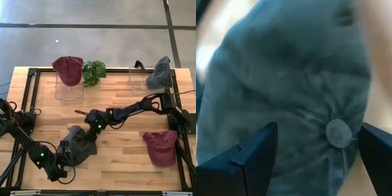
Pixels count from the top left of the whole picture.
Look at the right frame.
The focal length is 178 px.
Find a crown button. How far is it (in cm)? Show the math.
Location: (338, 132)
Endpoints: (329, 122), (348, 145)
Size in the image = sqrt((348 - 329)**2 + (145 - 122)**2) = 30 px
True size ~ 1.8 cm
Depth = focal length * true size / size in the image = 178 * 1.8 / 30 = 10.7 cm
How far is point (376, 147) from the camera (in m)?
0.083
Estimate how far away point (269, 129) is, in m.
0.093
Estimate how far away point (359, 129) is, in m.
0.102
